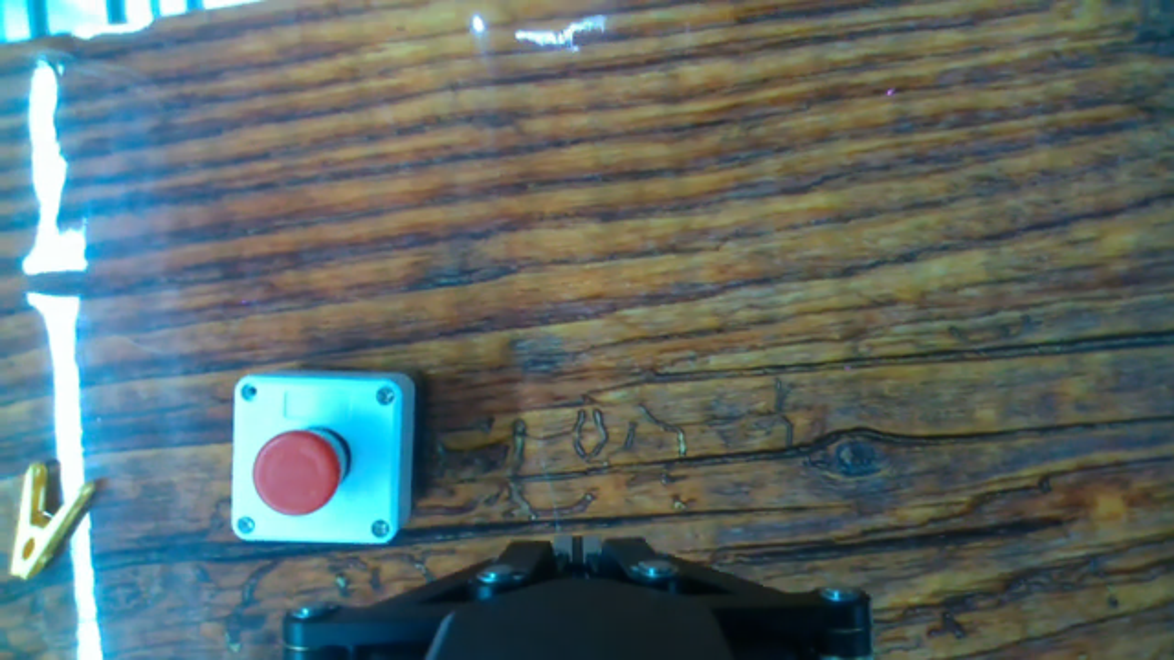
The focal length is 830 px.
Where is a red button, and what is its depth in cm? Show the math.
Pixel: (299, 461)
Opposite edges: (254, 473), (342, 473)
Apparent size = 342 - 254 = 88 px
Real size ~ 3.4 cm
Distance = focal length * real size / apparent size = 830 * 3.4 / 88 = 32.1 cm
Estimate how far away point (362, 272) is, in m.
0.43
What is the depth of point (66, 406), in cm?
42.3
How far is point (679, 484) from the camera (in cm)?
43.1
